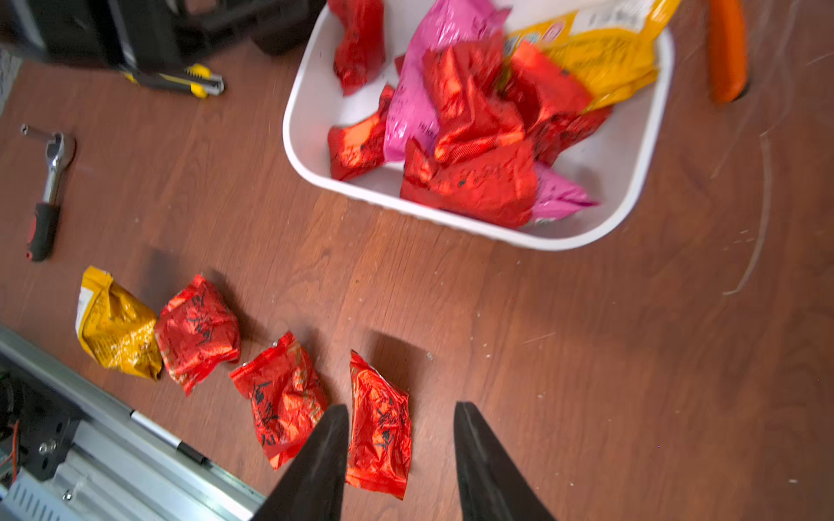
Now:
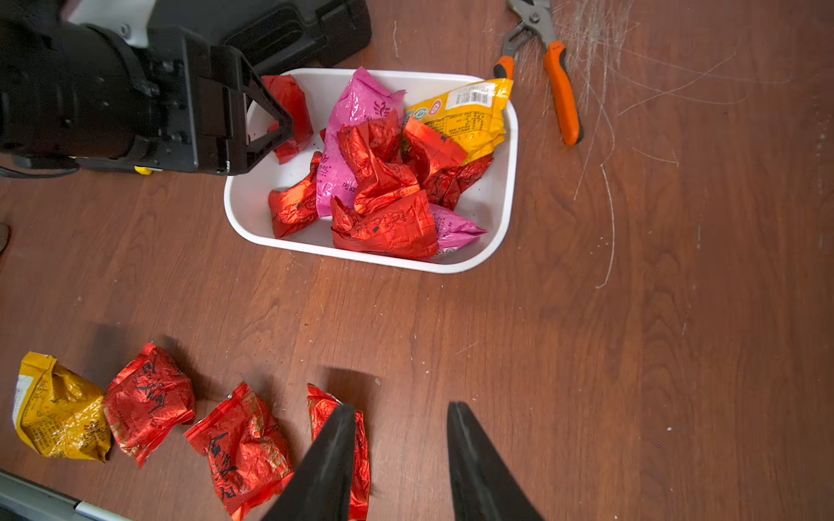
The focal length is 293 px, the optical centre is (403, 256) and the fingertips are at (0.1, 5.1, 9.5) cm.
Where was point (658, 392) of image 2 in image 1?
[787, 435]
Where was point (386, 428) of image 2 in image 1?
[434, 406]
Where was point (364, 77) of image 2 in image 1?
out of view
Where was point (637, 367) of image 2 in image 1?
[763, 399]
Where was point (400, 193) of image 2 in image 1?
[496, 141]
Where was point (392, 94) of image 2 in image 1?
[494, 12]
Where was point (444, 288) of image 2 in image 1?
[520, 264]
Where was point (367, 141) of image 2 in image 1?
[465, 67]
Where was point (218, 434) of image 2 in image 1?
[262, 382]
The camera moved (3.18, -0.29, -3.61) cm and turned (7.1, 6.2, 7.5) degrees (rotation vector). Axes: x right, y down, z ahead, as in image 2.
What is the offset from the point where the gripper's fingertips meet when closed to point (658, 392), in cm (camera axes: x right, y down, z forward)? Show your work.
Same point in image 1: (787, 435)
Lens distortion: small
With the camera's turn undone = (787, 435) rotated by (-7.1, -6.2, -7.5) degrees = (753, 412)
Parallax in x = 753 - 658 = 95 px
Pixels from centre = 753 - 403 = 350 px
Depth = (focal length · move right - pixels from centre · move ahead) / parallax = (293 · 3.18 - 350 · (-3.61)) / 95 = (931.74 - (-1263.5)) / 95 = 2195.24 / 95 = 23.1 cm
Right of the camera ≈ 20.2 cm
Down from the camera ≈ 10.1 cm
From the fingertips = (right, down, depth) - fingertips = (20.2, 10.1, 23.1) - (0.1, 5.1, 9.5) = (20.1, 5.0, 13.6) cm
Would the fingertips close on that exact spot? no
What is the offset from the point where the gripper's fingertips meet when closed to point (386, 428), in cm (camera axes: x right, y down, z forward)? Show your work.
Same point in image 1: (434, 406)
Lens distortion: small
With the camera's turn undone = (434, 406) rotated by (-7.1, -6.2, -7.5) degrees = (426, 450)
Parallax in x = 426 - 386 = 40 px
Pixels from centre = 426 - 403 = 23 px
Depth = (focal length · move right - pixels from centre · move ahead) / parallax = (293 · 3.18 - 23 · (-3.61)) / 40 = (931.74 - (-83.03)) / 40 = 1014.77 / 40 = 25.4 cm
Right of the camera ≈ -1.5 cm
Down from the camera ≈ 13.9 cm
From the fingertips = (right, down, depth) - fingertips = (-1.5, 13.9, 25.4) - (0.1, 5.1, 9.5) = (-1.6, 8.8, 15.9) cm
Would the fingertips close on that exact spot? no
